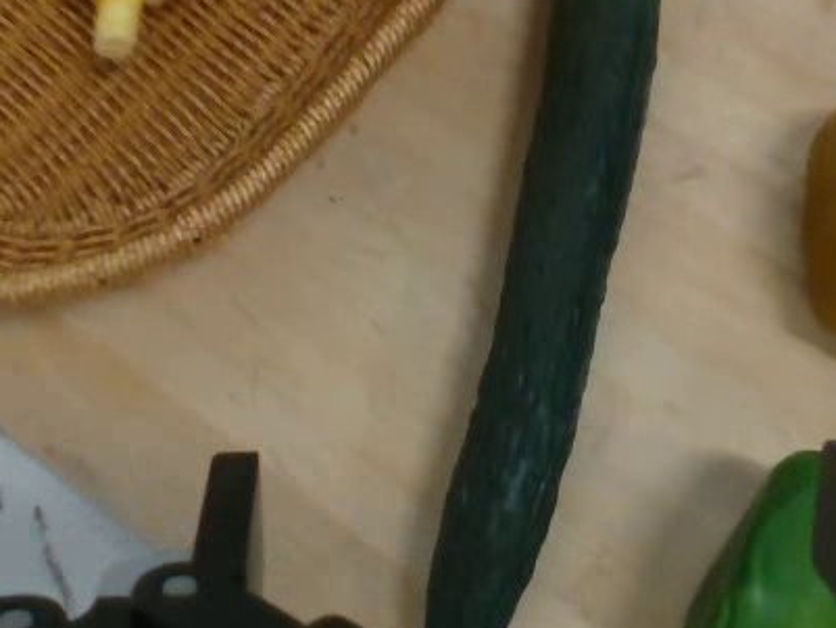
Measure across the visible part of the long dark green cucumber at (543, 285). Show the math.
Real size ~ 3.4 cm
Edge pixels: (504, 277), (604, 298)
Size in pixels = sqrt((604 - 504)**2 + (298 - 277)**2) = 102 px
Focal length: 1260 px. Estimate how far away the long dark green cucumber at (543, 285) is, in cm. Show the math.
Distance = focal length * real size / size in pixels = 1260 * 3.4 / 102 = 42.0 cm
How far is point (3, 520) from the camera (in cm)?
46.1
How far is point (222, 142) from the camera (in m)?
0.473
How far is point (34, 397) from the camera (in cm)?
46.0
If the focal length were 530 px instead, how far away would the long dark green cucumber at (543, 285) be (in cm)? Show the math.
Distance = focal length * real size / size in pixels = 530 * 3.4 / 102 = 17.7 cm
